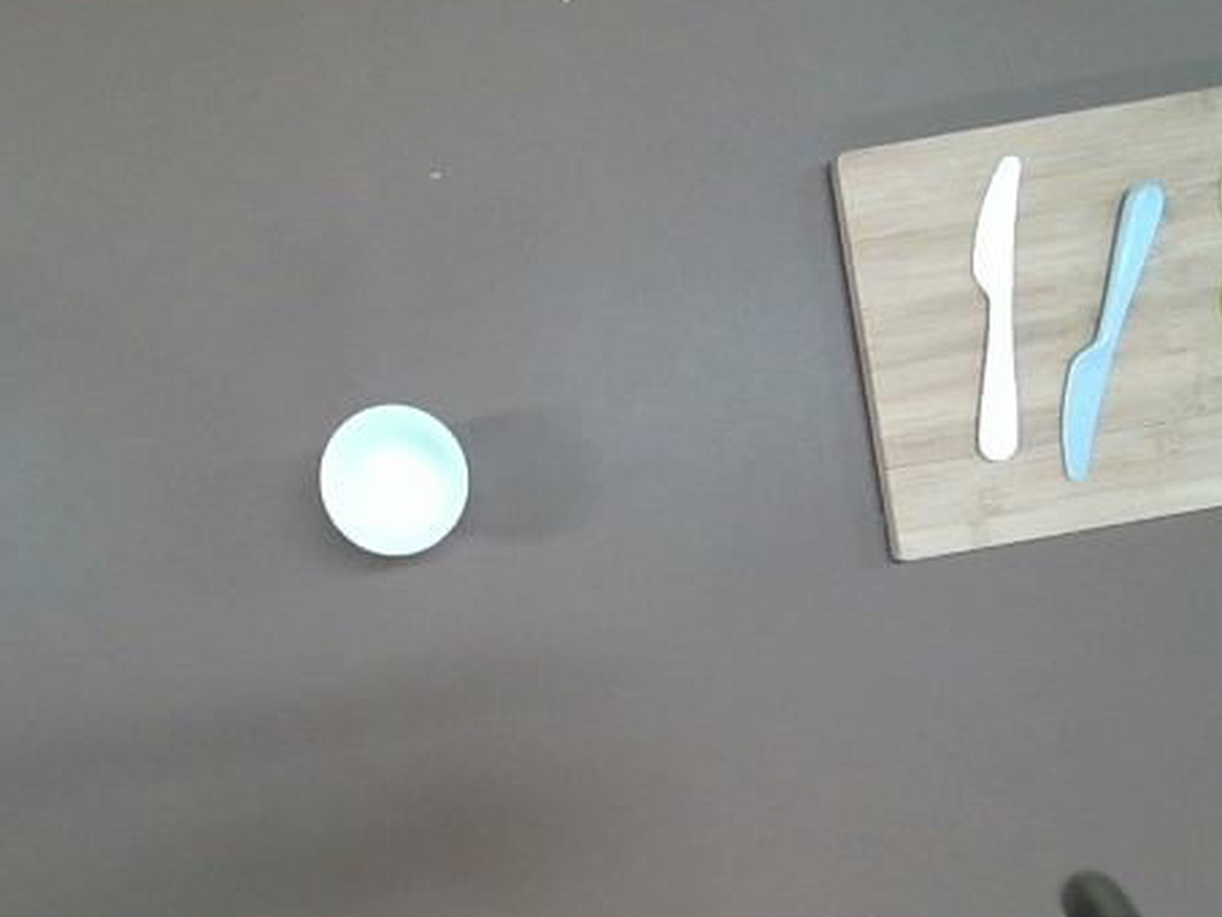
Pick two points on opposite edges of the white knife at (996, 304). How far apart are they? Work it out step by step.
Real size ≈ 16.7 cm
Edges: (995, 458), (998, 163)
Size in the image = √((998 - 995)² + (458 - 163)²) = 295 px
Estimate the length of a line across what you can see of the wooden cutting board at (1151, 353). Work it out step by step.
Real size ≈ 23.4 cm
Edges: (1110, 109), (1179, 511)
Size in the image = √((1179 - 1110)² + (511 - 109)²) = 408 px
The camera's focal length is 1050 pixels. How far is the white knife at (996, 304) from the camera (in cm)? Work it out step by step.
Depth = focal length × real size / size in the image = 1050 × 16.7 / 295 = 59.4 cm
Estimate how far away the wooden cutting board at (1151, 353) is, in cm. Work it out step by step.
Depth = focal length × real size / size in the image = 1050 × 23.4 / 408 = 60.2 cm
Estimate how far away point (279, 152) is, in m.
0.601
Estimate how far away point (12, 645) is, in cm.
62.1
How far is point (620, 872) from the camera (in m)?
0.632
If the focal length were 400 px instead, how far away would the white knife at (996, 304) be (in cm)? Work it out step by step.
Depth = focal length × real size / size in the image = 400 × 16.7 / 295 = 22.6 cm
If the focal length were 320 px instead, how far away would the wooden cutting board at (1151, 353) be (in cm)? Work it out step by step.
Depth = focal length × real size / size in the image = 320 × 23.4 / 408 = 18.4 cm
